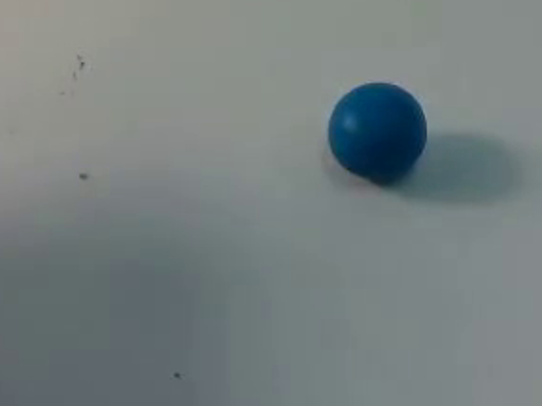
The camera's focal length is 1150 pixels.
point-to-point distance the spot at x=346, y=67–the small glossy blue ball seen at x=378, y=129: 9 centimetres
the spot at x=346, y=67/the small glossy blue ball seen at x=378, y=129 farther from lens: The spot at x=346, y=67
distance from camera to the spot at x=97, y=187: 54 centimetres
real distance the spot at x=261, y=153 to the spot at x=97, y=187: 8 centimetres
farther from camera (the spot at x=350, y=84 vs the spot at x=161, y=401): The spot at x=350, y=84
